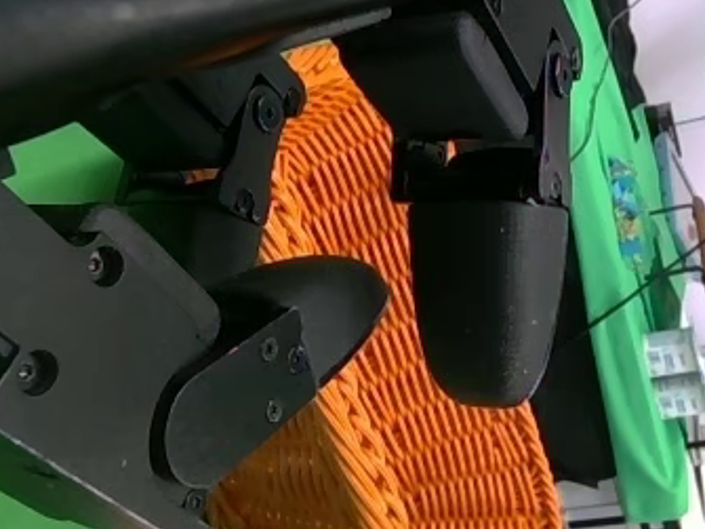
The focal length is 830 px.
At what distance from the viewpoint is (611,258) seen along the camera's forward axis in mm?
893

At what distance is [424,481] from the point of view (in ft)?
1.512

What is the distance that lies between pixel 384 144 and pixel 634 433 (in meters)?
0.639

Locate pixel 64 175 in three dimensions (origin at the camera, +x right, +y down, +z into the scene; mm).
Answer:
(-101, -32, 305)

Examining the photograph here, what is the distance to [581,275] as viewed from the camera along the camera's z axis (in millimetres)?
895

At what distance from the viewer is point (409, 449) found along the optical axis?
45.9 centimetres

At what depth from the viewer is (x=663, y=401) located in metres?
0.968

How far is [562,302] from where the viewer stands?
3.006 feet

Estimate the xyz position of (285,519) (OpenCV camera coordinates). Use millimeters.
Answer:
(-23, 91, 309)

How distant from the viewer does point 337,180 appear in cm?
42.7

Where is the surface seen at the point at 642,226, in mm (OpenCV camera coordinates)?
(403, -52, 1111)

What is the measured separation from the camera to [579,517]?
100.7 cm

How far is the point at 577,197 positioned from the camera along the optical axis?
87.7 centimetres

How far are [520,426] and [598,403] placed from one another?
522 mm

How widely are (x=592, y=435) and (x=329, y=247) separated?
0.630 meters
